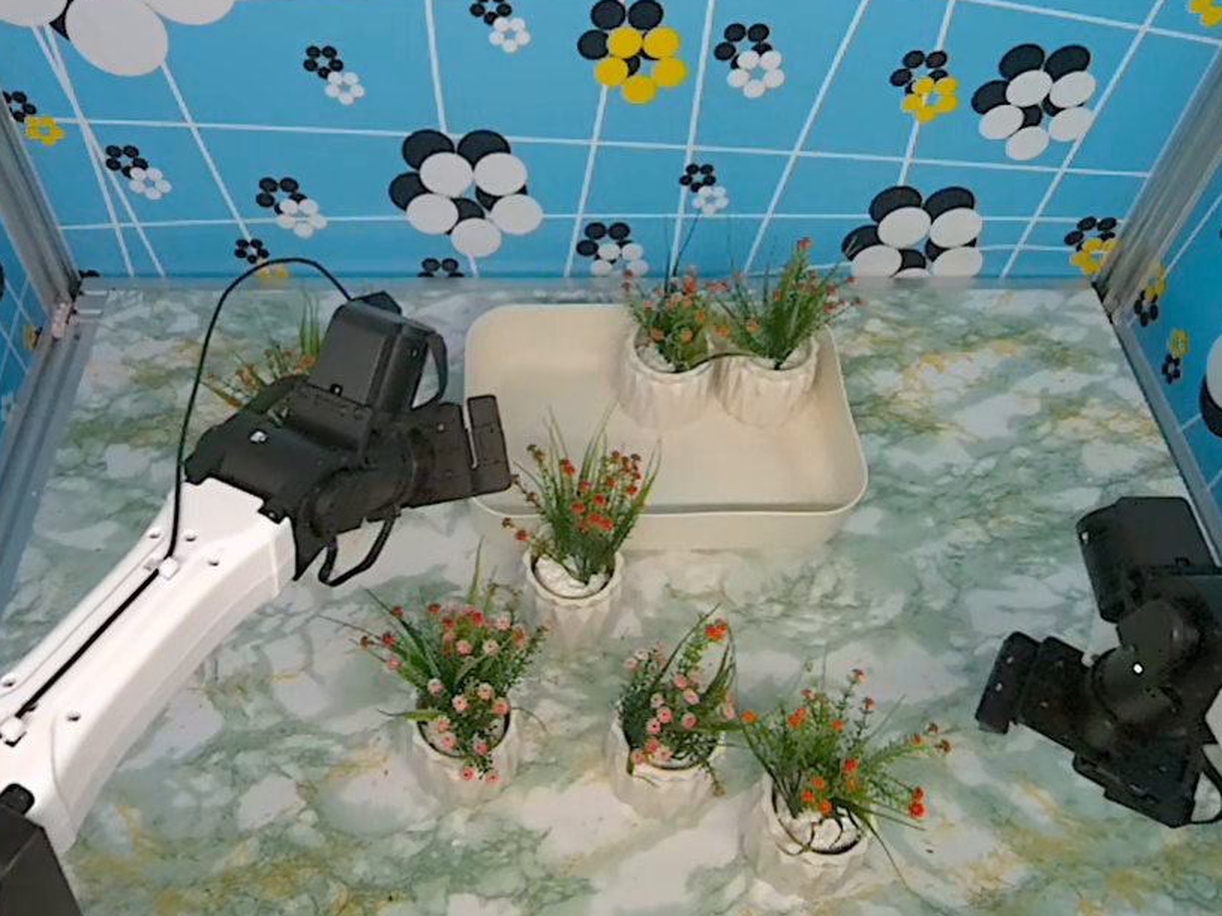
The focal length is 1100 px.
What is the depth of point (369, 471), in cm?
61.2
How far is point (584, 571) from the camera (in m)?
0.922
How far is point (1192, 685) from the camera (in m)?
0.556
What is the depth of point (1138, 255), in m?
1.192
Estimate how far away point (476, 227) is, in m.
1.213
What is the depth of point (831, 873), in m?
0.781
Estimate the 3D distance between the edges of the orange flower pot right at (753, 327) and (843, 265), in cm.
10.6
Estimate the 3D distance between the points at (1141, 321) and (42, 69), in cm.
118.9
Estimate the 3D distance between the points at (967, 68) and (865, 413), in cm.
34.8
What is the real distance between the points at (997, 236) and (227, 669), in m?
0.924
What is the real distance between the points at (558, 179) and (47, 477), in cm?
60.0
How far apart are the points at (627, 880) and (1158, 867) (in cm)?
40.4
